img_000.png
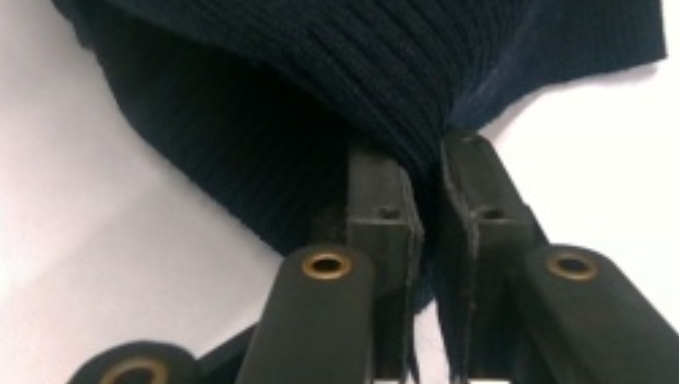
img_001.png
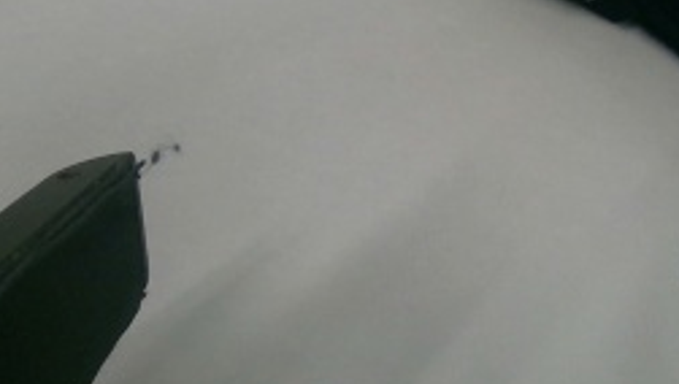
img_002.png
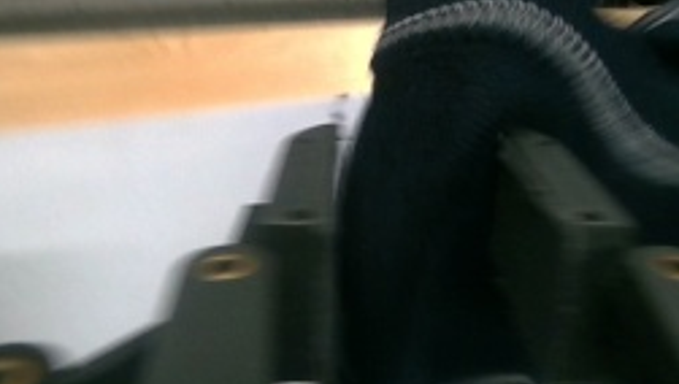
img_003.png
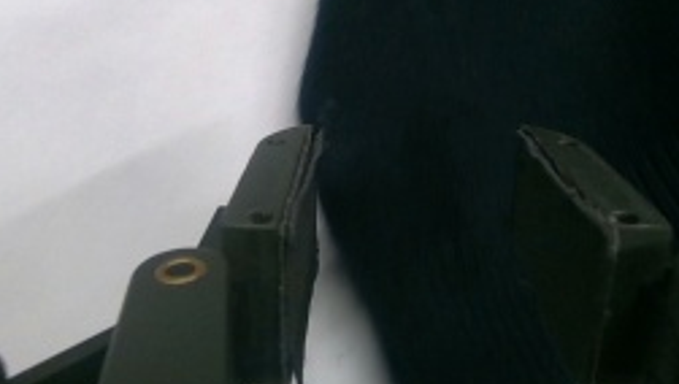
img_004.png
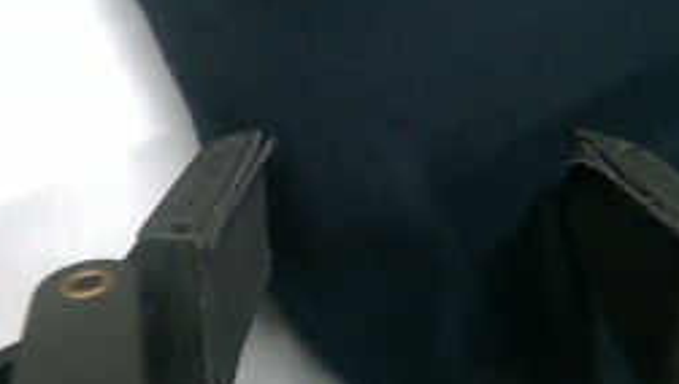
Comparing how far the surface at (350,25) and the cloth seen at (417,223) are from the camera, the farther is the surface at (350,25).
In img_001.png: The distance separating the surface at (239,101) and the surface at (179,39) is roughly three centimetres.
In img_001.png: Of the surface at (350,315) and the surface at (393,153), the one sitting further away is the surface at (393,153).
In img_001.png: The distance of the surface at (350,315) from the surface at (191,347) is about three centimetres.
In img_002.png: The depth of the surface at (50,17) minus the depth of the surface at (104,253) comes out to ninety-seven centimetres.
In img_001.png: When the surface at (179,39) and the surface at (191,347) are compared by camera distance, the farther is the surface at (179,39).
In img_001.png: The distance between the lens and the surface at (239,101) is fifteen centimetres.
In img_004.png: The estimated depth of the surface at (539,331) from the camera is ten centimetres.
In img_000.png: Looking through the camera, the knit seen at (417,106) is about ten centimetres away.
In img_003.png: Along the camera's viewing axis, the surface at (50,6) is fourteen centimetres out.
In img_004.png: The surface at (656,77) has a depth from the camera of thirteen centimetres.
